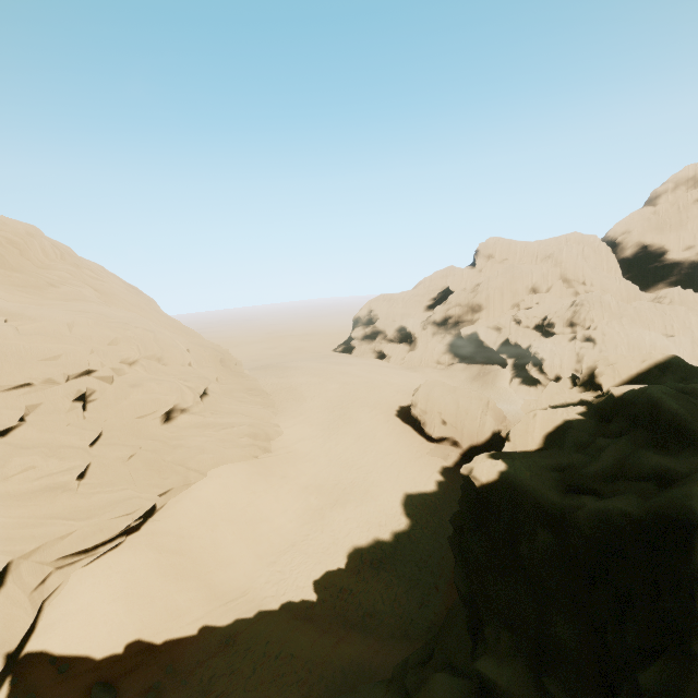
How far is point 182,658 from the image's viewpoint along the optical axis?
1347cm

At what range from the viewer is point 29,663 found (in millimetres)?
11516

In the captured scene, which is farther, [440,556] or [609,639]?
[440,556]

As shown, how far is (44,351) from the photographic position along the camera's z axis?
1648 centimetres

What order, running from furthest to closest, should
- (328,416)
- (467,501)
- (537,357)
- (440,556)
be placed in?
(537,357)
(328,416)
(440,556)
(467,501)

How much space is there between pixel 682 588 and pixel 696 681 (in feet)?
4.69

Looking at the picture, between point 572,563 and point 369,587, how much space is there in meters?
13.5

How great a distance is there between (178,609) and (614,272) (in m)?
93.8

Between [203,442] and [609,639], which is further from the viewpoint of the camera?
[203,442]

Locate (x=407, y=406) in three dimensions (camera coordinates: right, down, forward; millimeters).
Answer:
(7032, 6901, 42062)

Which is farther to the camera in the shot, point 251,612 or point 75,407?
point 75,407

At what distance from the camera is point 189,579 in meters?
16.5

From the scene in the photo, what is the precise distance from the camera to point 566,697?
23.7ft

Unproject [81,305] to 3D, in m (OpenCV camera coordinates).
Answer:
(-16.93, -2.72, 22.06)

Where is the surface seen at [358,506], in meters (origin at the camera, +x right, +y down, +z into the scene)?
(0.66, 11.16, 24.70)

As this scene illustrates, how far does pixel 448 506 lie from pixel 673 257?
271 ft

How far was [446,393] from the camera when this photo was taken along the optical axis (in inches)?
1435

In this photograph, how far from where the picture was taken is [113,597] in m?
14.0

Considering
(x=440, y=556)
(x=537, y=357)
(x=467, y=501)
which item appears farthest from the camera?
(x=537, y=357)

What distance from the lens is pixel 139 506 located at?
52.3 feet

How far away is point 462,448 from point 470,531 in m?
23.2

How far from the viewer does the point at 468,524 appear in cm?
1109

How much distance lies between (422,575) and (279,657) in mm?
8755
